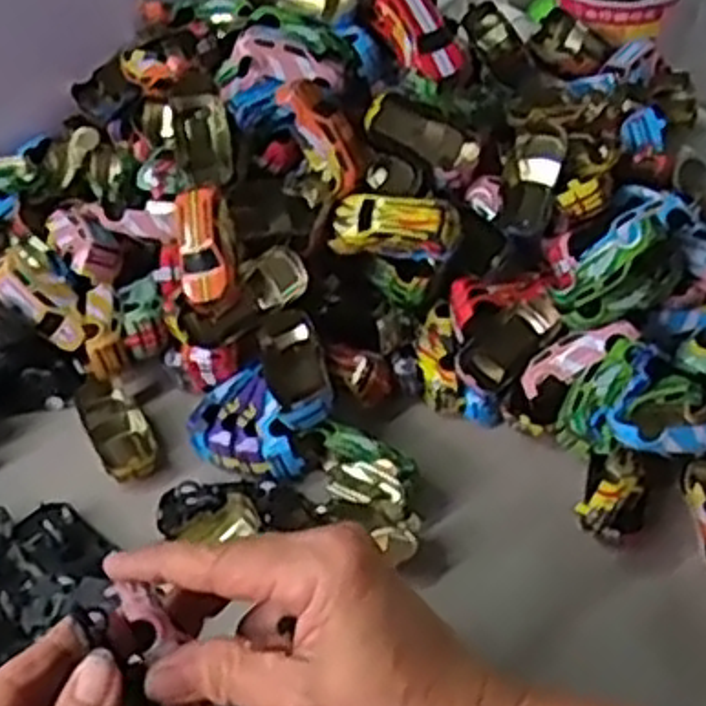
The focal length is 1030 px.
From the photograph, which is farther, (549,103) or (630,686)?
(549,103)

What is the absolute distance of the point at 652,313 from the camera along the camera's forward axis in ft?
1.69

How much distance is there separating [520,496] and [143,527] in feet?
0.57

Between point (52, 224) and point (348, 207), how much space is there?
168mm

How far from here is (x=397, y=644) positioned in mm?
329

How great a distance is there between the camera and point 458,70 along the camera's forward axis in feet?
1.69

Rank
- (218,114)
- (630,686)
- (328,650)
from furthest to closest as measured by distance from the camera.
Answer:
(218,114) → (630,686) → (328,650)

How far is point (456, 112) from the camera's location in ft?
1.73

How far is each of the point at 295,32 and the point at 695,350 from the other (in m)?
0.26

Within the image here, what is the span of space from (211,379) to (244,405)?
27 mm

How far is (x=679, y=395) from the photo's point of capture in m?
0.48

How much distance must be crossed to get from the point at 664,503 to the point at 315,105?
25.4 centimetres

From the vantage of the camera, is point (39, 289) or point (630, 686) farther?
point (39, 289)

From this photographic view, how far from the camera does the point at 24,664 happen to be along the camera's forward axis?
1.151 ft

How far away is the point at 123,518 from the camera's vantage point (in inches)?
18.75

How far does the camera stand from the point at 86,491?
1.594ft

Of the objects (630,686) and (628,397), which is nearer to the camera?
(630,686)

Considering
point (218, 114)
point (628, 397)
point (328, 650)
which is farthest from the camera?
point (218, 114)

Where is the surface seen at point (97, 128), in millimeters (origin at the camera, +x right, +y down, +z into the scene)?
(-153, -134, 611)

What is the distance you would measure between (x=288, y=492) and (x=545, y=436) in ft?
0.41

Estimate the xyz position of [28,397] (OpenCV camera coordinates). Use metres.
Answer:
(-0.169, 0.023, 0.537)

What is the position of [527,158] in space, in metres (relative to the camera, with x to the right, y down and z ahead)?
(0.091, -0.101, 0.532)

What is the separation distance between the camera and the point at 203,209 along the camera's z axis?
48.8 centimetres
